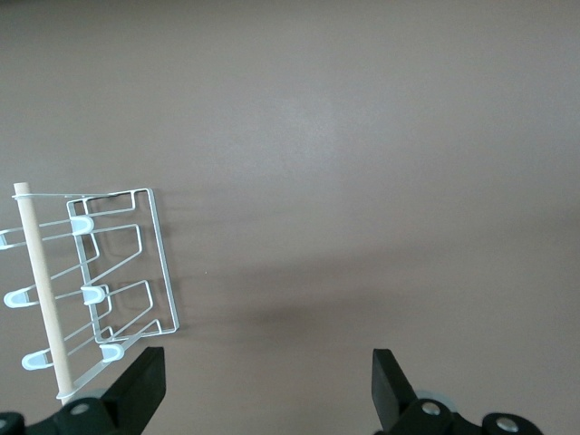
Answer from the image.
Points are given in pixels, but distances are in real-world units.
Distance between the spot at pixel (296, 352) and the spot at pixel (520, 326) please
No need to be exact.
My estimate is 0.34 metres.
distance from camera to the spot at pixel (296, 352)? No need to be exact.
0.55 metres or so.
Let me check the distance from the spot at pixel (429, 93) to the spot at pixel (190, 45). No need to be exact.
roughly 0.35 metres
Length of the straight line joining the spot at pixel (132, 377) and the spot at pixel (447, 225)? No need to be exact.
Close to 0.49 metres.
whether the spot at pixel (132, 377) is farther from the viewer than the spot at pixel (190, 45)
No.
Tell me the distance from the viewpoint to the spot at pixel (429, 93). No need to be exact.
Approximately 0.50 metres.
